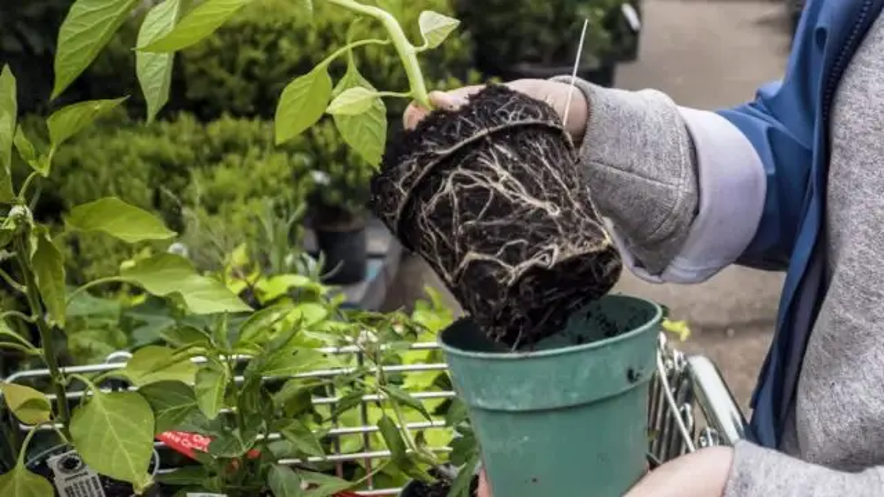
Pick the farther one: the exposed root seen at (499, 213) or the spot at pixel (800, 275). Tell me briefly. The spot at pixel (800, 275), by depth.
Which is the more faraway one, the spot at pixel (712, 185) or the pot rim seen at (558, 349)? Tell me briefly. Looks like the spot at pixel (712, 185).
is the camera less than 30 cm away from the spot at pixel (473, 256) No
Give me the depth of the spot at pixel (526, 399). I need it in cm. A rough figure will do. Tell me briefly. 87 cm.
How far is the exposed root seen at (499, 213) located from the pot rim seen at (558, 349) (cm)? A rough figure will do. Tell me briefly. I'd say 8 cm.
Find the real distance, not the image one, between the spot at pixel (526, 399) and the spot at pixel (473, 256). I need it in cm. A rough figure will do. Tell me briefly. I get 8 cm.
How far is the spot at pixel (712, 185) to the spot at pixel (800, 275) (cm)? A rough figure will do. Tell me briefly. About 10 cm.
